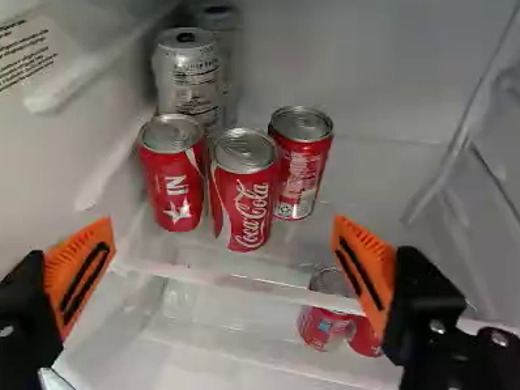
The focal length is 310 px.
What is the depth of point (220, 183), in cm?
24.1
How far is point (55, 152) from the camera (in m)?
0.201
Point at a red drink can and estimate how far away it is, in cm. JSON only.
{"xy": [243, 160], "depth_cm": 23.4}
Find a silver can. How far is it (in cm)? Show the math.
Pixel: (186, 59)
Edge pixels: (156, 82), (220, 80)
Size in the image = sqrt((220 - 156)^2 + (82 - 80)^2) = 64 px
Physical size: about 6.0 cm
Depth = focal length * physical size / size in the image = 310 * 6.0 / 64 = 29.1 cm
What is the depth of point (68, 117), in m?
0.207
